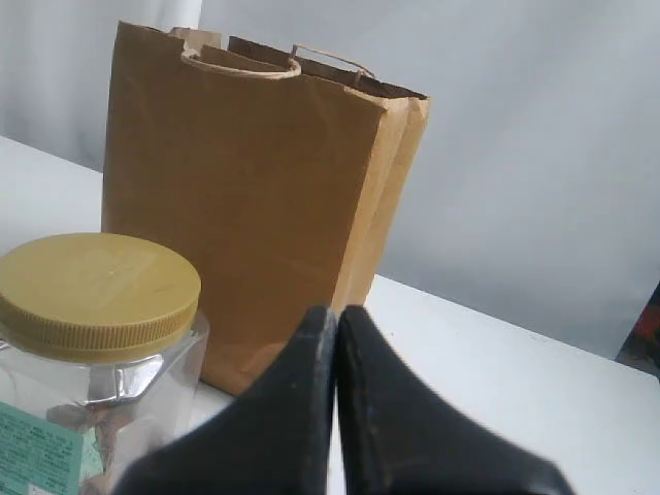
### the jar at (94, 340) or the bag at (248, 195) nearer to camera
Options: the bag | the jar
the jar

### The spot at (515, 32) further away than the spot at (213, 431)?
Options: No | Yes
Yes

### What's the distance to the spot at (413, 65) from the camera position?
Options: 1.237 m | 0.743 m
0.743 m

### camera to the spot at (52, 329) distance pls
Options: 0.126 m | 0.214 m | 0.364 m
0.214 m

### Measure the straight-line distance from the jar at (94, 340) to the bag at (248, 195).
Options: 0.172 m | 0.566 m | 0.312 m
0.172 m

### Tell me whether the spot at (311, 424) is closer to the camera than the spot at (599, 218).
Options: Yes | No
Yes

